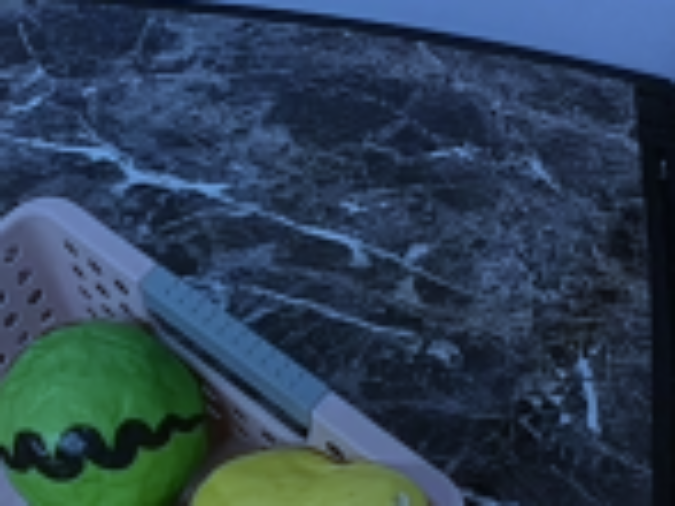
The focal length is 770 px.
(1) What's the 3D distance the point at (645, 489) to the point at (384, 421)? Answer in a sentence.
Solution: The estimated distance from the point at (384, 421) to the point at (645, 489) is 12.2 cm.
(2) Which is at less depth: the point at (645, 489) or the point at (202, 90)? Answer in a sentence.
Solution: Of the point at (645, 489) and the point at (202, 90), the lower depth value goes to the point at (645, 489).
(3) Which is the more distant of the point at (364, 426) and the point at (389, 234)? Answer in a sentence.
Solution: Between the point at (389, 234) and the point at (364, 426), the one that lies farther from the camera is the point at (389, 234).
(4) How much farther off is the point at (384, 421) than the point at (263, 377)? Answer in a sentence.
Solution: How much farther the point at (384, 421) is than the point at (263, 377) from the camera: 7.5 cm.
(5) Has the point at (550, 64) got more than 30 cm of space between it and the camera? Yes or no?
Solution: yes
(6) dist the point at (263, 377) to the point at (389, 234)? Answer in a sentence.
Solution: Taking depth into account, the point at (263, 377) and the point at (389, 234) are 15.2 cm apart.
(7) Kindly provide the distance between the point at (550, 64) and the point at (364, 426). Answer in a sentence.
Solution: From the point at (550, 64) to the point at (364, 426) it is 31.5 cm.
